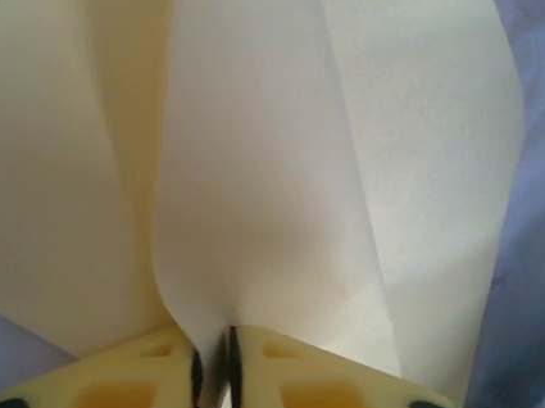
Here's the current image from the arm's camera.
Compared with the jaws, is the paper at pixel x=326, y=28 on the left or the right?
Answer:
right
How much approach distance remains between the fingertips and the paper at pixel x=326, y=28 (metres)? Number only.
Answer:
0.020
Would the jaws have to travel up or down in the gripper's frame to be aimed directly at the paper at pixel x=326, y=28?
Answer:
up
